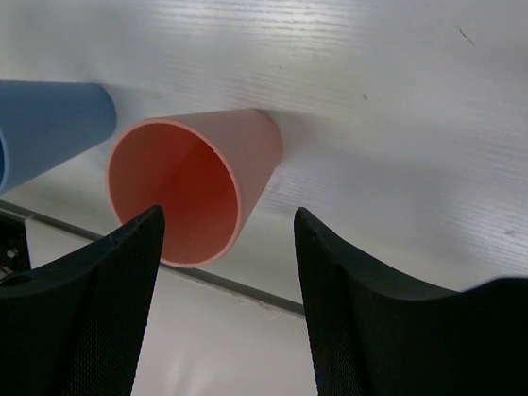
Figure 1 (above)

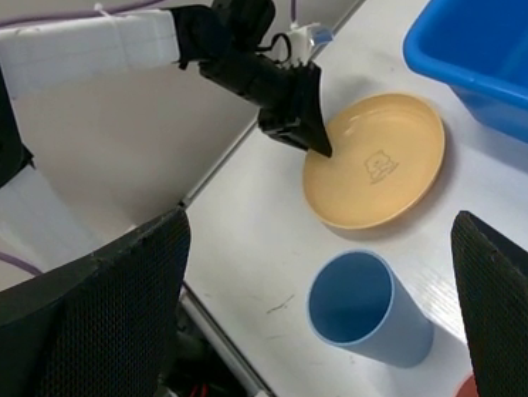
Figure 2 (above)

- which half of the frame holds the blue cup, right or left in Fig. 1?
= left
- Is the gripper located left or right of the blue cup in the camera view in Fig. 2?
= left
